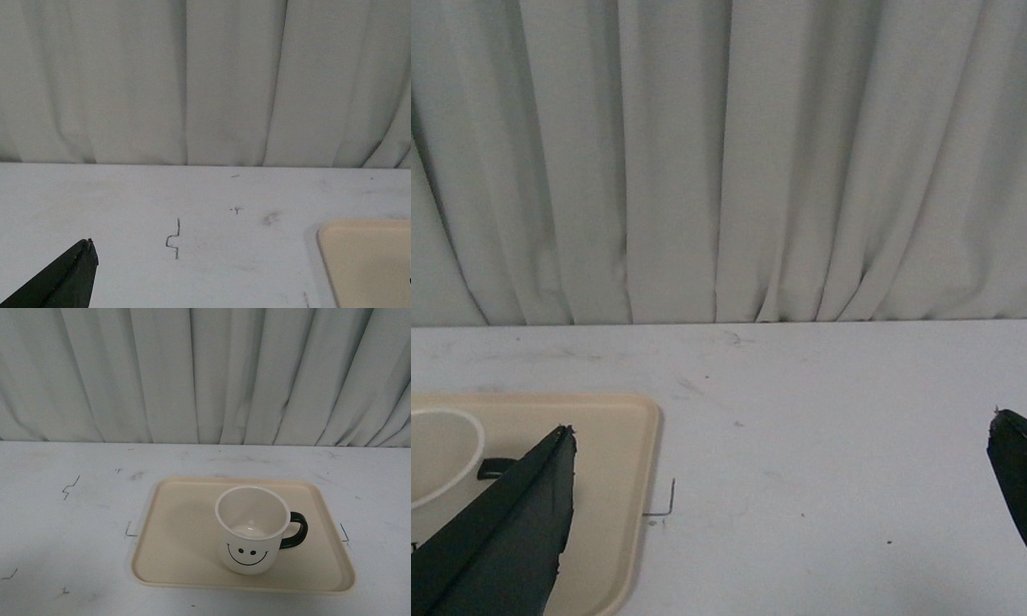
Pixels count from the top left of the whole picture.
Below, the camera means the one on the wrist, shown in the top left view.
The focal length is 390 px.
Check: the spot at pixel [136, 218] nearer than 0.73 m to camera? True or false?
true
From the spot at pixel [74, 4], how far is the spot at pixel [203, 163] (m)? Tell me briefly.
0.290 m
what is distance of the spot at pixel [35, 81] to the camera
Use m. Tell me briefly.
Somewhere near 0.524 m.
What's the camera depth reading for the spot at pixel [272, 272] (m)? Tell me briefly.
Maybe 0.430 m.
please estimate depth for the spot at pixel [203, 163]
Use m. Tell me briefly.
Maybe 0.617 m.
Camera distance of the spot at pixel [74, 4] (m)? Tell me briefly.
Roughly 0.460 m.
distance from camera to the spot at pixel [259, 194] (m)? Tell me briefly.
Depth: 0.562 m.
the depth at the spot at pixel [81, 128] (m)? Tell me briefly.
Estimated at 0.580 m.
